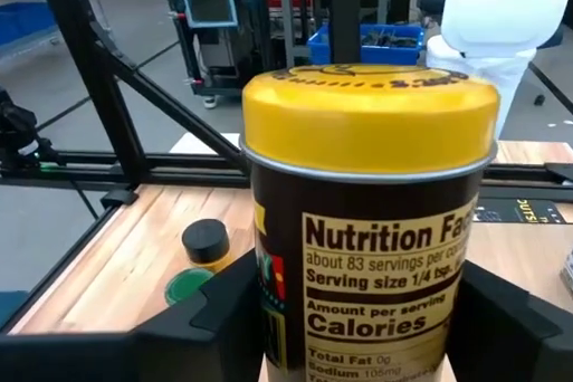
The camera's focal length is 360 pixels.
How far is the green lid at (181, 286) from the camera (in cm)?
30.6
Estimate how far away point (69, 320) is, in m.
0.426
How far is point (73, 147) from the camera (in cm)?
243.5
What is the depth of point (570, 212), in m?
0.513
